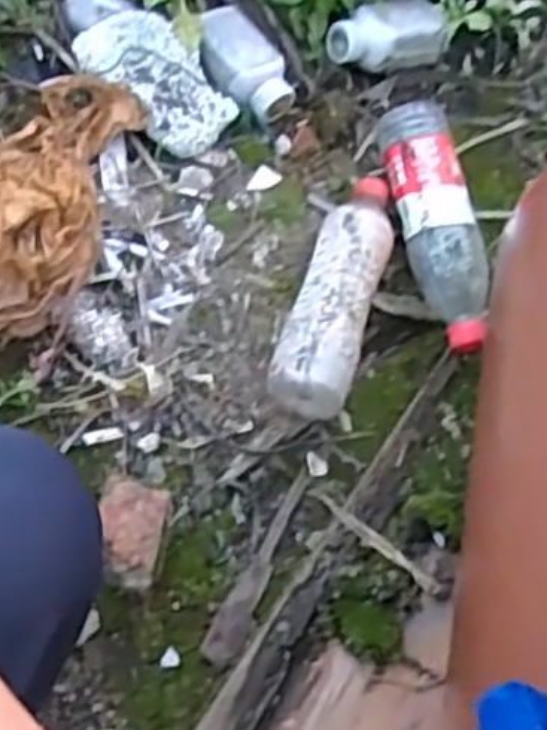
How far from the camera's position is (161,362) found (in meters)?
0.77

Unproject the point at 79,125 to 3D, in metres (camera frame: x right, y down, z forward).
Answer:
(-0.174, -0.216, 0.808)

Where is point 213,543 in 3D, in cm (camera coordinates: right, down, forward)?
(-5.1, 14.2, 78.0)

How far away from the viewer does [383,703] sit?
2.501 feet

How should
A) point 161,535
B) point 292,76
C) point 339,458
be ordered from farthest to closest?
point 292,76 → point 339,458 → point 161,535

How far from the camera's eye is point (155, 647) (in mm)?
744

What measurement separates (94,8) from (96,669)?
1.968 feet

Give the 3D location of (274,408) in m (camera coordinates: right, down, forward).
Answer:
(-0.001, 0.035, 0.810)

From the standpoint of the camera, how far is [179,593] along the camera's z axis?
76.1 cm

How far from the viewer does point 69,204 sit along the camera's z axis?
74.1 centimetres

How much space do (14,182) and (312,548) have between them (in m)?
0.38

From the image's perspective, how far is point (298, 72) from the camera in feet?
2.97

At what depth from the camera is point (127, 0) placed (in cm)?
85.7

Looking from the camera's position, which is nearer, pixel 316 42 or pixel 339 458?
pixel 339 458

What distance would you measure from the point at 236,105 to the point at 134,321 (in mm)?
245

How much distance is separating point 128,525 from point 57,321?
17.8cm

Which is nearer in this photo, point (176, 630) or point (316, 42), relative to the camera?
point (176, 630)

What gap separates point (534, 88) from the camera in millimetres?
961

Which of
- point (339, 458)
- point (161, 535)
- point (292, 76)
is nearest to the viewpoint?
point (161, 535)

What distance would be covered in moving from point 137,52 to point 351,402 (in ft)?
1.21

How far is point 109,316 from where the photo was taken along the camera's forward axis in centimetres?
77.7

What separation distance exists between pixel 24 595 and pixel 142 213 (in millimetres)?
455

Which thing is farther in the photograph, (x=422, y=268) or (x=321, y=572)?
(x=422, y=268)
